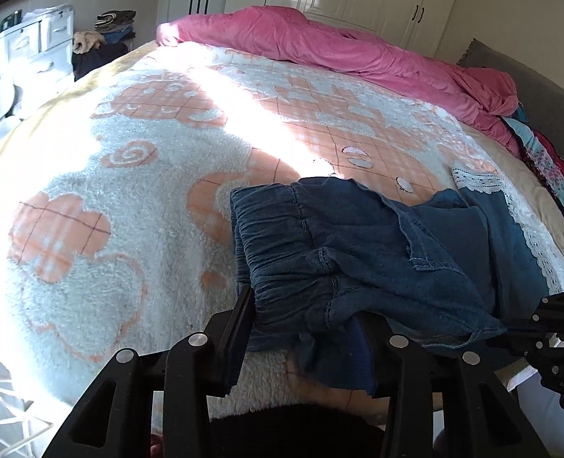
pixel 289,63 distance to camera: 0.681 metres
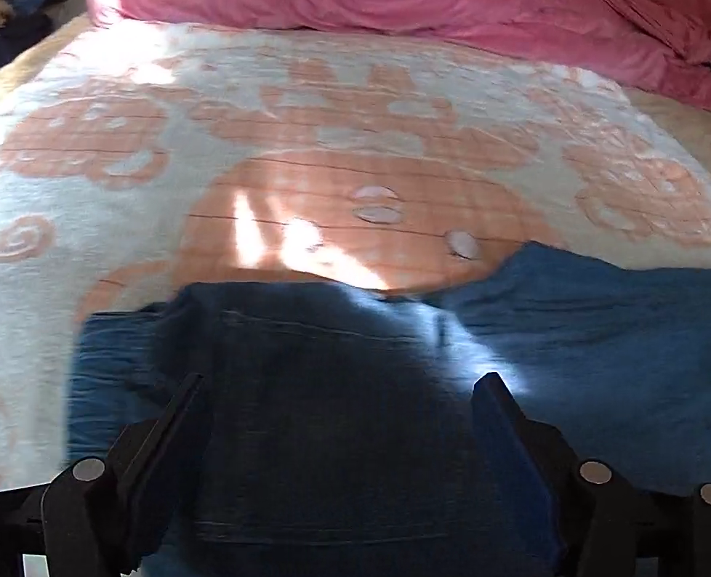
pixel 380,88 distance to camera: 0.525 metres
